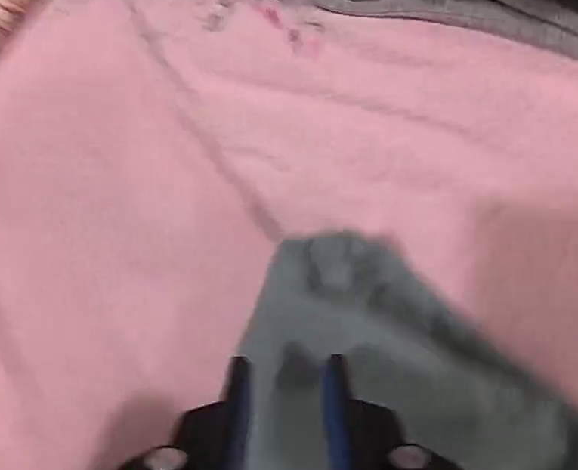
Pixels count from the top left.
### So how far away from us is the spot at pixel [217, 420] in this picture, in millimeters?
85 millimeters.

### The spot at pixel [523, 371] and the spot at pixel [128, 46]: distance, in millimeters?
318 millimeters.

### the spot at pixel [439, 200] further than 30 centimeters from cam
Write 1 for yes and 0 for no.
0

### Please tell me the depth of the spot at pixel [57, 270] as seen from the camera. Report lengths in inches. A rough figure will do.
10 inches.

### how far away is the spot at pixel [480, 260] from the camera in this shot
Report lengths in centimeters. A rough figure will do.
19 centimeters.

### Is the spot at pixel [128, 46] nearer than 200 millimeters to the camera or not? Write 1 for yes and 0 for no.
0

